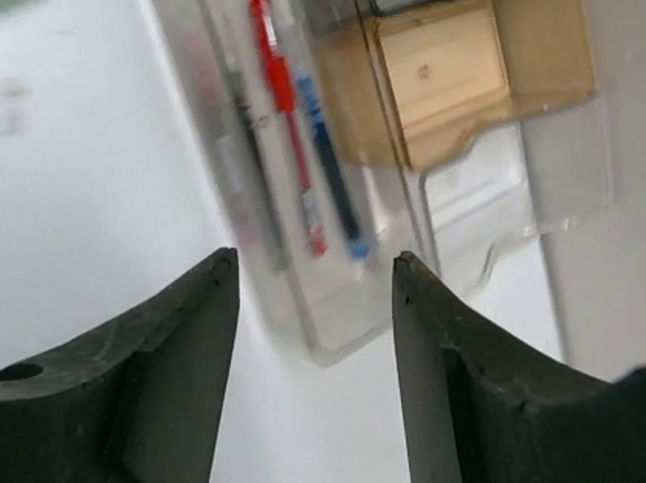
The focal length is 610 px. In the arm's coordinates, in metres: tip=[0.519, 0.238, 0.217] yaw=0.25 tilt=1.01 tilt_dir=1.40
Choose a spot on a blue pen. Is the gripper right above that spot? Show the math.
Blue pen: pixel (304, 82)
Where the gripper would land: (130, 228)
Error right in the image ≈ 0.093 m
Error up in the image ≈ 0.081 m
Image right, in the arm's axes = (cos(yaw), sin(yaw)) = (cos(0.25), sin(0.25)) = (0.969, 0.247)
Image up, in the arm's axes = (-sin(yaw), cos(yaw)) = (-0.247, 0.969)
Move = error right · image right + error up · image up = 0.093 · (0.969, 0.247) + 0.081 · (-0.247, 0.969) = (0.070, 0.101) m
New position = tip + move = (0.519, 0.238) + (0.070, 0.101) = (0.589, 0.339) m
Length of the move = √(0.070² + 0.101²) = 0.123 m
Lined up (within 0.02 m)? 0.123 ≥ 0.02, so no
